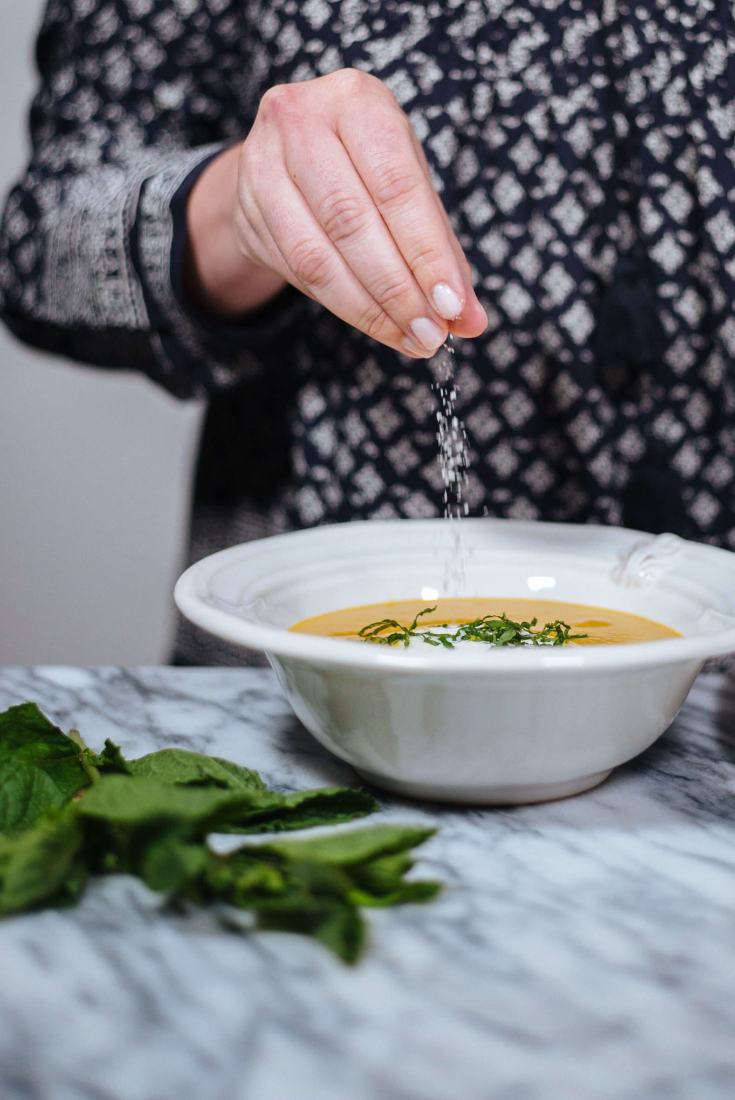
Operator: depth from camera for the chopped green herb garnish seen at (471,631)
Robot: 24.8 inches from the camera.
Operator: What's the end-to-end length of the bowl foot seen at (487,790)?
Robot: Best guess, 4.0 inches.
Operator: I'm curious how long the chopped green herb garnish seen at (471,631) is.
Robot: I make the chopped green herb garnish seen at (471,631) about 3.8 inches.
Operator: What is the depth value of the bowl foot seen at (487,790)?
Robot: Estimated at 23.7 inches.
